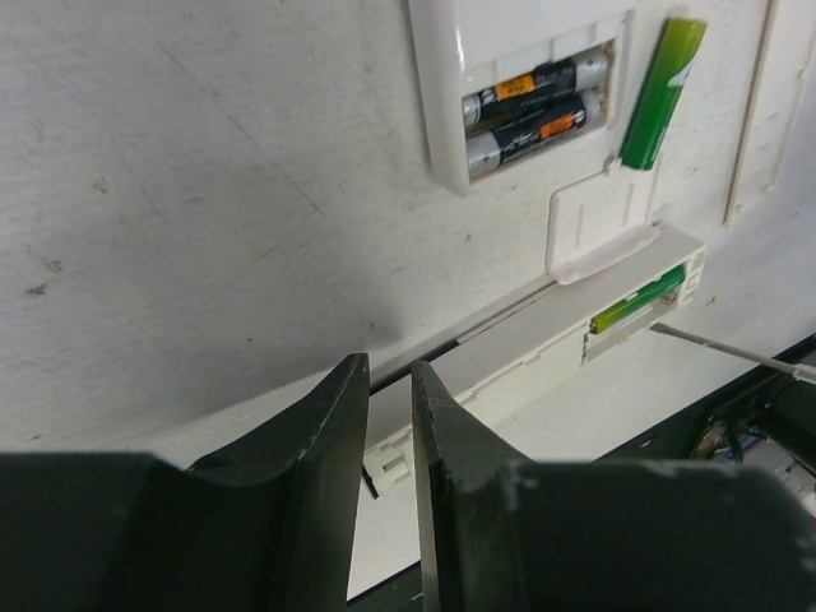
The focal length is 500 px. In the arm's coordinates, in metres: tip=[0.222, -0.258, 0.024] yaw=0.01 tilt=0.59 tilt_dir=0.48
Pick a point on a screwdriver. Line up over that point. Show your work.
Screwdriver: pixel (803, 372)
Going straight down, the gripper lands at: (371, 347)
Gap right in the picture ≈ 0.134 m
Gap up in the picture ≈ -0.018 m
Picture right, in the arm's axes = (cos(yaw), sin(yaw)) = (cos(0.01), sin(0.01)) = (1.000, 0.010)
Picture up, in the arm's axes = (-sin(yaw), cos(yaw)) = (-0.010, 1.000)
Move = gap right · picture right + gap up · picture up = 0.134 · (1.000, 0.010) + (-0.018) · (-0.010, 1.000) = (0.134, -0.017) m
New position = tip + move = (0.222, -0.258) + (0.134, -0.017) = (0.356, -0.275) m
Distance to move = √(0.134² + (-0.017)²) = 0.135 m
Lined up before moving (within 0.02 m)? 0.135 ≥ 0.02, so no
